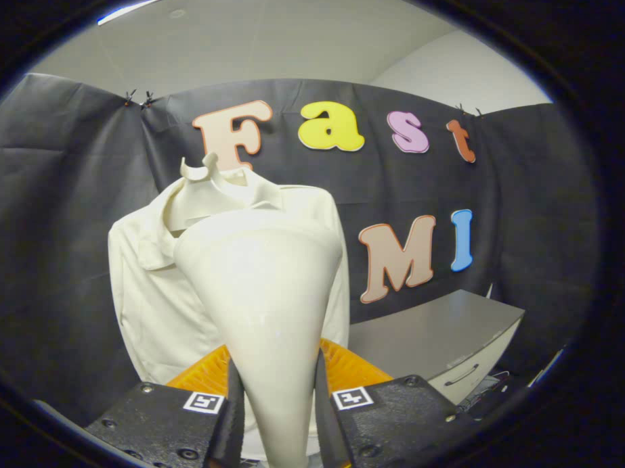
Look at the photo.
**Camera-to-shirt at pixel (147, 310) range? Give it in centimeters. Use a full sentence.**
The camera depth at the shirt at pixel (147, 310) is 25.0 centimeters.

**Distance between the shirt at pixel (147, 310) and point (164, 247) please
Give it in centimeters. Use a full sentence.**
The estimated distance from point (164, 247) to the shirt at pixel (147, 310) is 12.7 centimeters.

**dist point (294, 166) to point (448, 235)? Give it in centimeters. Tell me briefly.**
As the crow flies, point (294, 166) to point (448, 235) is 71.4 centimeters.

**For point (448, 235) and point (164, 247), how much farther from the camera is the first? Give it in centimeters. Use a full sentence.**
Compared with point (164, 247), point (448, 235) is farther from the lens by 56.3 centimeters.

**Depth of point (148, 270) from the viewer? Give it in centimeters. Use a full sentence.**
In this image, the depth of point (148, 270) is roughly 25.6 centimeters.

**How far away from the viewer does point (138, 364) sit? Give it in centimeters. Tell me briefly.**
The distance from the camera to point (138, 364) is 23.1 centimeters.

